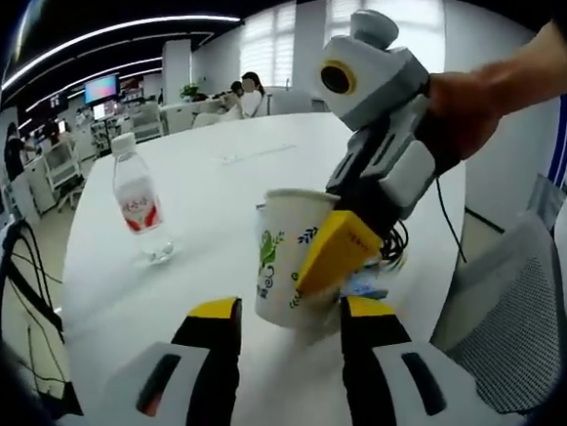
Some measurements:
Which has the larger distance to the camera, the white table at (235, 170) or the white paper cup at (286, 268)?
The white table

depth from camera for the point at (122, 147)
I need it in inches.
Approximately 6.5 inches

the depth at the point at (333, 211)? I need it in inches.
Approximately 4.2 inches

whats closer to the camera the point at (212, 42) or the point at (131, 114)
The point at (131, 114)

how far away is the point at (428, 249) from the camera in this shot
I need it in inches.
Approximately 11.3 inches

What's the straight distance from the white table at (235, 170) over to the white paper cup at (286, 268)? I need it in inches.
Approximately 17.2 inches

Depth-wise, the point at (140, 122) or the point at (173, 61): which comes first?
The point at (140, 122)

